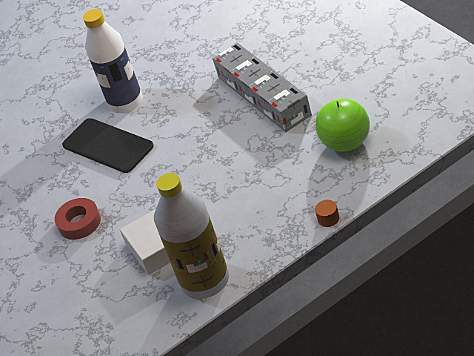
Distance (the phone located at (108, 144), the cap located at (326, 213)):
0.4 metres
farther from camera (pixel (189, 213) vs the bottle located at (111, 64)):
The bottle located at (111, 64)
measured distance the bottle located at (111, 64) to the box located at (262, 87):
0.2 metres
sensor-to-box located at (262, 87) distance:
1.9 metres
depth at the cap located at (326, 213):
1.7 metres
